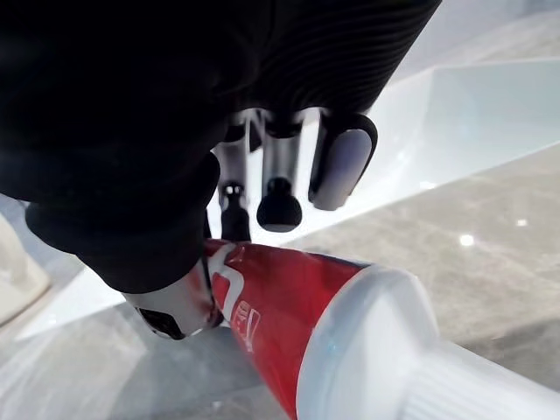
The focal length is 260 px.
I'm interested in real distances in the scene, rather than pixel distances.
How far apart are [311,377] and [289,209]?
0.268 ft

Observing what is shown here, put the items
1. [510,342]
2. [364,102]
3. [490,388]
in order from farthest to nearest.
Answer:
[510,342] > [364,102] > [490,388]

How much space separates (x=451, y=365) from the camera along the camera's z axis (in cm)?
6.6

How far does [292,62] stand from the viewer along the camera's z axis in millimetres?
66

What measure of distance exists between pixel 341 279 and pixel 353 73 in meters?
0.055

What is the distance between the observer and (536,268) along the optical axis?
0.384 feet

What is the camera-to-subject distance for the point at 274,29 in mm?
58

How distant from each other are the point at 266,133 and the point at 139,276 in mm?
76

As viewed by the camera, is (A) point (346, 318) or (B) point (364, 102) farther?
(B) point (364, 102)

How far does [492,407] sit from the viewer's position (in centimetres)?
5.5

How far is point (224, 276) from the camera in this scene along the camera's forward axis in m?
0.100

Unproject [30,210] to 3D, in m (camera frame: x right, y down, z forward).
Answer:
(-0.064, -0.003, 0.070)

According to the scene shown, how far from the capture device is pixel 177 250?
0.260 ft

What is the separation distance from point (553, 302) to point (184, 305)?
146 mm

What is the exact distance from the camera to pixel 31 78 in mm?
41

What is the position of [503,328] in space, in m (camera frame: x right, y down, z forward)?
(0.098, 0.046, 0.110)

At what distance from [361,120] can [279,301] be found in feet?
0.212

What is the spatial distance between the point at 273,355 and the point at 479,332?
9.7cm

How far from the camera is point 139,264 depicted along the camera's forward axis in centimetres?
7.8

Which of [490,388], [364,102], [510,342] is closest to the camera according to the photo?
[490,388]

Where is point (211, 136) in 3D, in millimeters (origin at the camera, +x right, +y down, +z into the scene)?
(-14, -20, 63)

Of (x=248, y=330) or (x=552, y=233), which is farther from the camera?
(x=552, y=233)

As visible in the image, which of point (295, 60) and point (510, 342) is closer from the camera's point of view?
point (295, 60)
